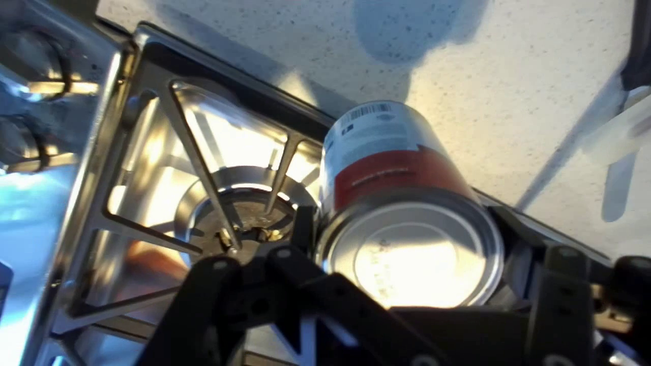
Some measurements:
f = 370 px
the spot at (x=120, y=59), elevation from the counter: 2.4 centimeters
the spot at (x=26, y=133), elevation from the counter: 2.0 centimeters
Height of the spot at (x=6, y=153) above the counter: 3.0 centimeters
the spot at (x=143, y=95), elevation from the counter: 3.4 centimeters
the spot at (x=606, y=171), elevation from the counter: 0.0 centimeters
